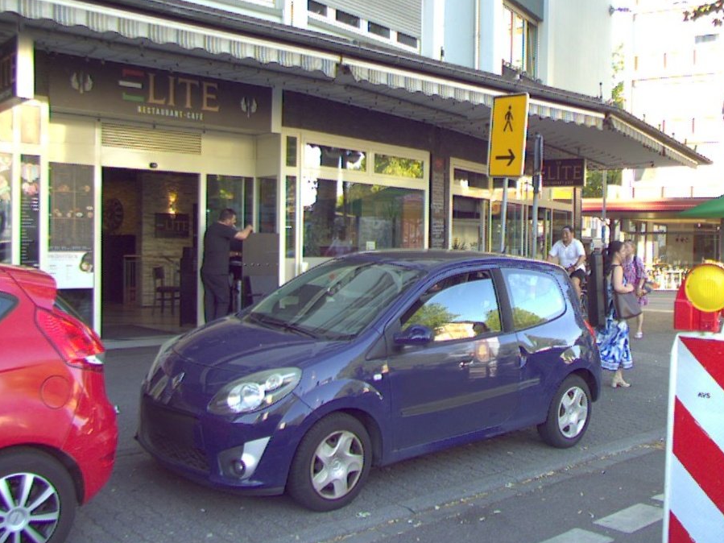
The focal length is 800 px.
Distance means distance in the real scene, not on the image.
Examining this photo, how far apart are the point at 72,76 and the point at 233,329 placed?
5.55m

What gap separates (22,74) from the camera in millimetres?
7814

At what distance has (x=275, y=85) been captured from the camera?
440 inches

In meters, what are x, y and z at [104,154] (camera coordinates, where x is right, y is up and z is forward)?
(-3.32, 1.46, 10.46)

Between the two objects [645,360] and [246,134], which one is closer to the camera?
[645,360]

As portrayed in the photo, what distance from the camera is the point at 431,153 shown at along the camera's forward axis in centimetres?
1396

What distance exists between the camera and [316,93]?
38.1 ft

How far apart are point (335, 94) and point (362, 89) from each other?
30.4 inches

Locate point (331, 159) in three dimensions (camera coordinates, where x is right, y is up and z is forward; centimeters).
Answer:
(-47, 170, 1259)

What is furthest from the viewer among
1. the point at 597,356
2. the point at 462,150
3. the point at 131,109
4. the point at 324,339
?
the point at 462,150

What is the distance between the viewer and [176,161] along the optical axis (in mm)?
11111

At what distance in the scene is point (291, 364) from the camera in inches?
183

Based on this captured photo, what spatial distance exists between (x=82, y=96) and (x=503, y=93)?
4910 millimetres

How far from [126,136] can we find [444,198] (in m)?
5.97

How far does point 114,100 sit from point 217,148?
6.38ft

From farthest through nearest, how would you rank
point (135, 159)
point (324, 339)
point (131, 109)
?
point (135, 159)
point (131, 109)
point (324, 339)

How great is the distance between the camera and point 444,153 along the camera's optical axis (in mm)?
14192

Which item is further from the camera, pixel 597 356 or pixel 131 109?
pixel 131 109

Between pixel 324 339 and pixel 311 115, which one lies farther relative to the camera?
pixel 311 115

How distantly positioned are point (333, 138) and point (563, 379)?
268 inches

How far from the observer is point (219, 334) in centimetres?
520

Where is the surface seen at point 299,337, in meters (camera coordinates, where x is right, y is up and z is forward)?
(-0.37, -0.39, 4.85)

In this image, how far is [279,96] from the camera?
11227 millimetres
